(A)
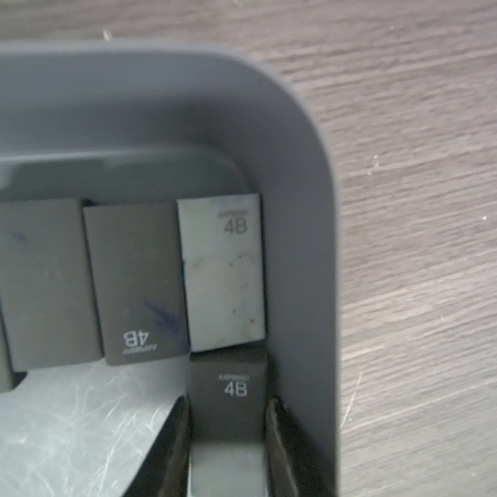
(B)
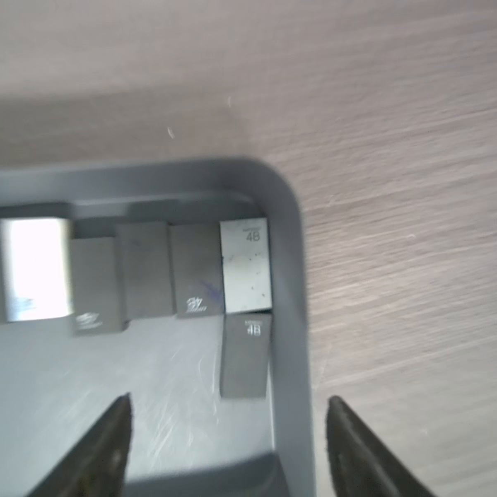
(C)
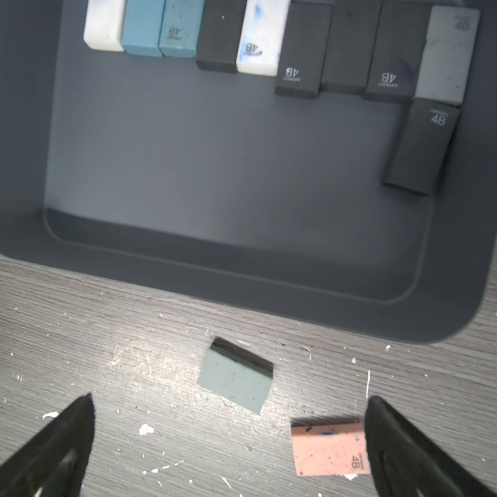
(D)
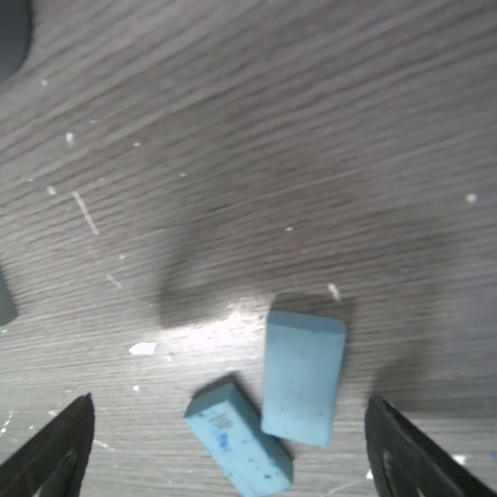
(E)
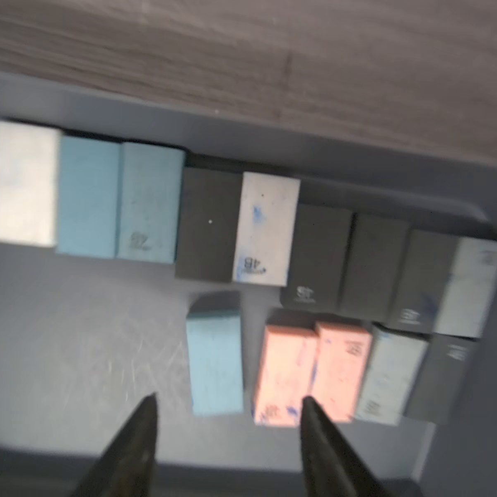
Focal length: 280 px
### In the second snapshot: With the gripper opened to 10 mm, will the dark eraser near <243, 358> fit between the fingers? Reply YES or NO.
NO.

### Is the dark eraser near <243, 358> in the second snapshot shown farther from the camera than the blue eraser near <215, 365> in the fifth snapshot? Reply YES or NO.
YES.

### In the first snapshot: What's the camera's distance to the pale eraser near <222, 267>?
85 mm.

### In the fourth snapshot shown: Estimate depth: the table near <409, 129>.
71 mm.

